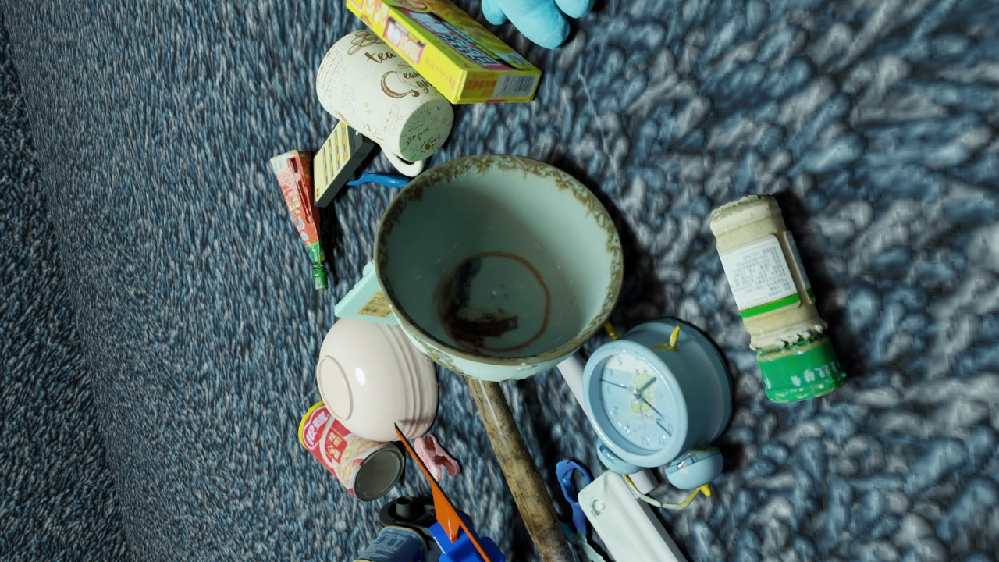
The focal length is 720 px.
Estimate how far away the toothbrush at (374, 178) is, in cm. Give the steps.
Edge pixels: (349, 181), (408, 183)
Physical size across the line of sight ≈ 5.7 cm
Size in pixels = √((408 - 349)² + (183 - 181)²) = 59 px
Depth = focal length · physical size / size in pixels = 720 · 5.7 / 59 = 69.6 cm
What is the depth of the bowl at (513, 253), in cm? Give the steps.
Edge pixels: (372, 263), (624, 263)
Physical size across the line of sight ≈ 17.3 cm
Size in pixels = 624 - 372 = 252 px
Depth = focal length · physical size / size in pixels = 720 · 17.3 / 252 = 49.4 cm
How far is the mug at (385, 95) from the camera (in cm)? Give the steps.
Edge pixels: (327, 50), (440, 147)
Physical size across the line of sight ≈ 12.8 cm
Size in pixels = √((440 - 327)² + (147 - 50)²) = 149 px
Depth = focal length · physical size / size in pixels = 720 · 12.8 / 149 = 61.9 cm
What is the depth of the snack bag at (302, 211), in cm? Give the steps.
Edge pixels: (278, 155), (326, 289)
Physical size across the line of sight ≈ 15.8 cm
Size in pixels = √((326 - 278)² + (289 - 155)²) = 142 px
Depth = focal length · physical size / size in pixels = 720 · 15.8 / 142 = 80.1 cm
